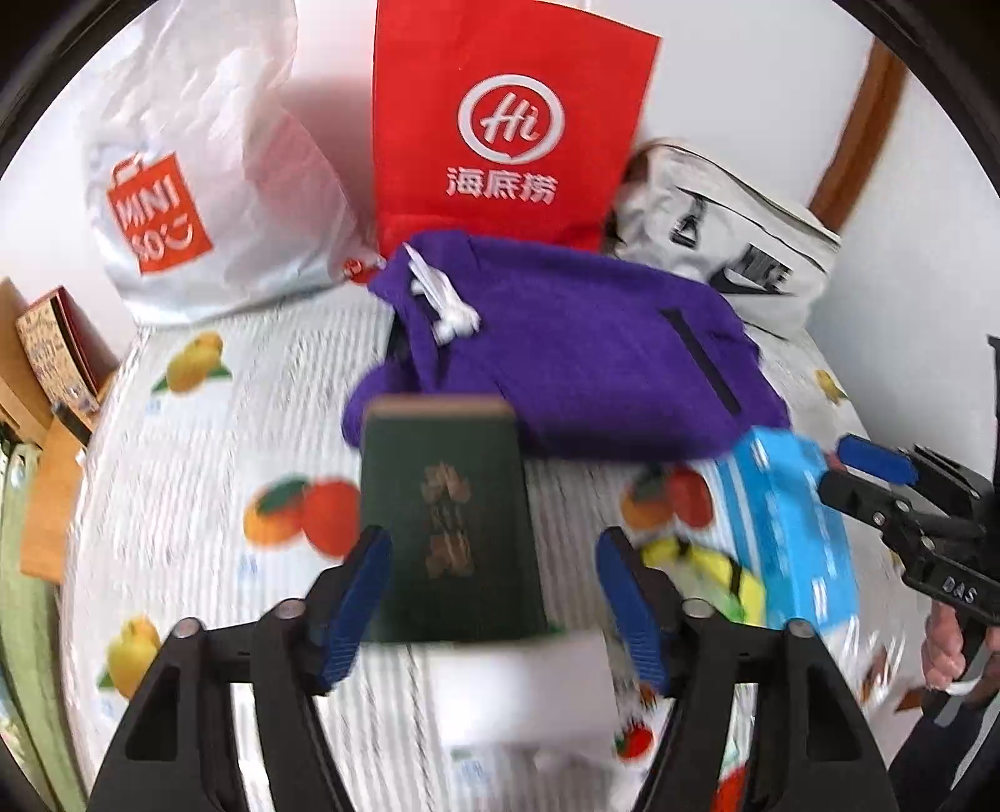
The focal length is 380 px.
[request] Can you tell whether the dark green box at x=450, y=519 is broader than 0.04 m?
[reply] yes
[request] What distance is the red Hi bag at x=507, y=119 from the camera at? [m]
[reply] approximately 0.234 m
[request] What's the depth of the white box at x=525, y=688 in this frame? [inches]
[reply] approximately 5.5 in
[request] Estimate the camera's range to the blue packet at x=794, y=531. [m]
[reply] approximately 0.190 m
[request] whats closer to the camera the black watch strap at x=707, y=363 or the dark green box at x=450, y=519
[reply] the dark green box
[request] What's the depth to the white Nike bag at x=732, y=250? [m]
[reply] approximately 0.333 m
